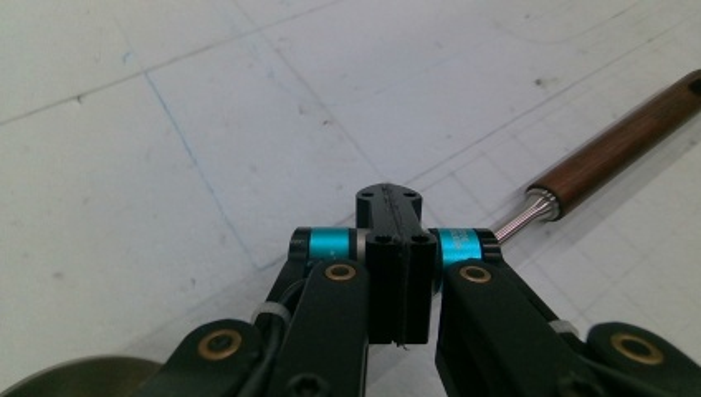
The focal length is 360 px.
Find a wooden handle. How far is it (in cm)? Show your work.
Location: (632, 136)
Endpoints: (611, 126), (636, 159)
Apparent size = sqrt((636 - 611)^2 + (159 - 126)^2) = 41 px
True size ≈ 1.7 cm
Distance = focal length * true size / apparent size = 360 * 1.7 / 41 = 14.9 cm
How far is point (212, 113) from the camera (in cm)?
17.0
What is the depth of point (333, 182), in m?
0.153
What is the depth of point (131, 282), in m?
0.128
